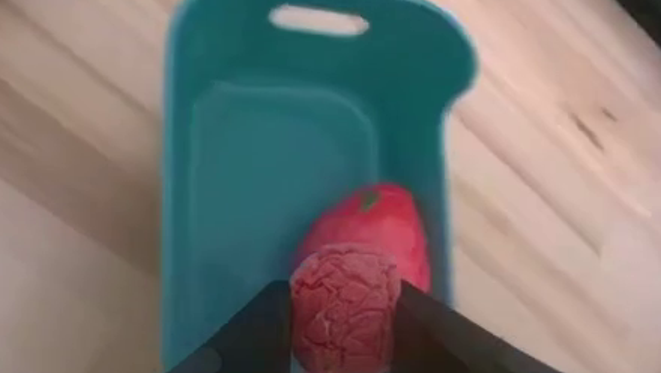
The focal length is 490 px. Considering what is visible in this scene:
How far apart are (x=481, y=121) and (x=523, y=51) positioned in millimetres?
51

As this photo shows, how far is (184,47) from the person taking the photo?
0.457ft

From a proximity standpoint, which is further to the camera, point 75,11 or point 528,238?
point 528,238

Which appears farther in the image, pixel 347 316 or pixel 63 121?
pixel 63 121

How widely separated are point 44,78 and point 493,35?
0.688 feet

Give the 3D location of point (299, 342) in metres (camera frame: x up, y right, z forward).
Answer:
(-0.030, -0.006, 0.092)

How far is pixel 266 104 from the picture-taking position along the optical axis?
18.0 cm

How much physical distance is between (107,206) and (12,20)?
0.245ft

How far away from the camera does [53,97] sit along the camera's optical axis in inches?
6.67

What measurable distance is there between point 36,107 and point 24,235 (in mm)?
45

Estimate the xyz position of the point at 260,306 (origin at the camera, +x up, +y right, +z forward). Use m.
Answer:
(-0.022, -0.013, 0.088)

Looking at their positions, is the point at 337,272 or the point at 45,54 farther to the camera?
the point at 45,54

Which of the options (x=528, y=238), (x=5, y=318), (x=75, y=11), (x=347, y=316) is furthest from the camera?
(x=528, y=238)

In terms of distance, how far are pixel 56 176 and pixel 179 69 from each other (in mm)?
65

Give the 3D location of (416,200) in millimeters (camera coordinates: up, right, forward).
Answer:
(-5, 30, 173)

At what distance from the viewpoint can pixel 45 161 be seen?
6.49 inches

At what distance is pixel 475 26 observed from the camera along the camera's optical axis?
25.5cm

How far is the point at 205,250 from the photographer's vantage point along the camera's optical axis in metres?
0.159

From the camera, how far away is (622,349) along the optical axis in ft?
0.857

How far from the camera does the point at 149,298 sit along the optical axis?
0.171 meters

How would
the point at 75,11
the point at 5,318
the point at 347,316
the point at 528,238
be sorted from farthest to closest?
1. the point at 528,238
2. the point at 75,11
3. the point at 5,318
4. the point at 347,316

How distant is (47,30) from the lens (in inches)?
6.78

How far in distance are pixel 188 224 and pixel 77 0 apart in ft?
0.319
